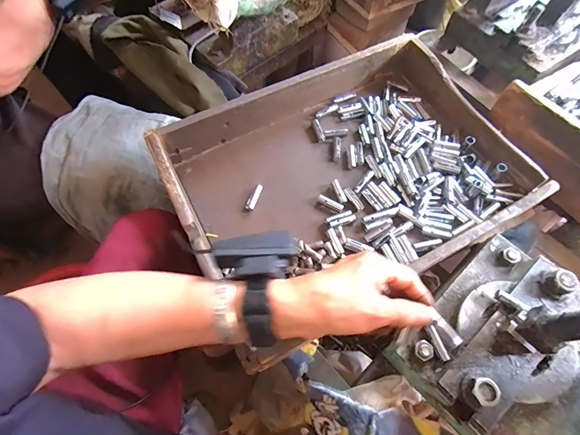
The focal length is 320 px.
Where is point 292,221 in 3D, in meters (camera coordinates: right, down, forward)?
(0.004, 0.005, 0.446)

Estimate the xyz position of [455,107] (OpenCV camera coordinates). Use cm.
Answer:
(25.6, -17.1, 49.8)

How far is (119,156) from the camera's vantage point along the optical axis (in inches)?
19.05

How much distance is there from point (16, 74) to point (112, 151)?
0.590 ft

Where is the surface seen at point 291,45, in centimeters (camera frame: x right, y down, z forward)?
(0.4, -38.4, 71.6)

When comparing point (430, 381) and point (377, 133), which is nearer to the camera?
point (430, 381)

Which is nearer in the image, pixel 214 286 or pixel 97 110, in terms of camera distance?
pixel 214 286

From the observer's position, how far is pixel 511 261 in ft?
1.28

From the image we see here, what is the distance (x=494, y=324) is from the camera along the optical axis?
13.72 inches

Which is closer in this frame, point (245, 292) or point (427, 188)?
point (245, 292)

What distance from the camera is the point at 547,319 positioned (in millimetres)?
290

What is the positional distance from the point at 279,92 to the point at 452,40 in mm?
473

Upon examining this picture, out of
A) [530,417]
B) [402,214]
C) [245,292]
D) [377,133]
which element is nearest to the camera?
[245,292]

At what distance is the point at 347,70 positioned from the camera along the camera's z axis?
1.660 ft

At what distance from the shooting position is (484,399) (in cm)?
30.3

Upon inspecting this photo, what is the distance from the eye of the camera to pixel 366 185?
466 mm

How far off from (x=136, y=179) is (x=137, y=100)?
11.52 inches

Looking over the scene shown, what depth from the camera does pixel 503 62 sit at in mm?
639

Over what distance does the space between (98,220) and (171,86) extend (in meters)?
0.30

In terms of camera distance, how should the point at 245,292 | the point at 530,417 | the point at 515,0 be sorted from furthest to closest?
the point at 515,0, the point at 530,417, the point at 245,292

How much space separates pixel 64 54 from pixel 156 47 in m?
0.32

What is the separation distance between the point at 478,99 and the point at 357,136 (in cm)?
31.2

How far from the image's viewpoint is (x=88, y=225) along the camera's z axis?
55.3cm
